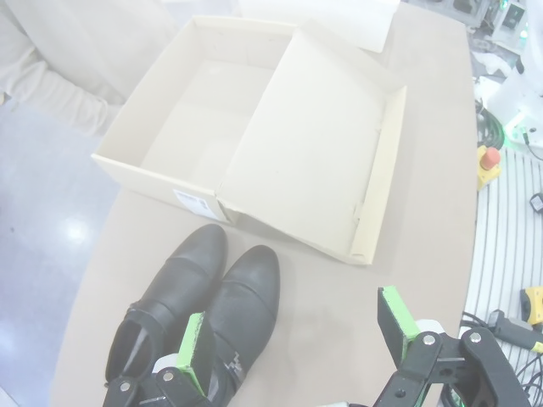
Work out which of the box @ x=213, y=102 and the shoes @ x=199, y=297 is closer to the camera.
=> shoes
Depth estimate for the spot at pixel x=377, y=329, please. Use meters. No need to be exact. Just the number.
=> 0.40
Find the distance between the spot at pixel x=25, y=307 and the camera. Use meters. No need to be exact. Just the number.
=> 1.30
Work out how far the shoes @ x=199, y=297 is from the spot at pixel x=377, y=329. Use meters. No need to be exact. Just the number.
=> 0.25
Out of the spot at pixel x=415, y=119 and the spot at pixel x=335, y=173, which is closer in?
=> spot at pixel x=335, y=173
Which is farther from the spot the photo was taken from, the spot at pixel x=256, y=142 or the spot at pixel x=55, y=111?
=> spot at pixel x=55, y=111
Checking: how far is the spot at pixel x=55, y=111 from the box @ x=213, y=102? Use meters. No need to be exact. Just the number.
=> 0.32
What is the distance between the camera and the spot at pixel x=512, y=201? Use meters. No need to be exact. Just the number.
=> 0.58
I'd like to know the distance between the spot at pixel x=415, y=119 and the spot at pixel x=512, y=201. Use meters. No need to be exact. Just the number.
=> 0.34
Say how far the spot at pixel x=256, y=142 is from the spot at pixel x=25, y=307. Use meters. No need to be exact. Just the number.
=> 1.81
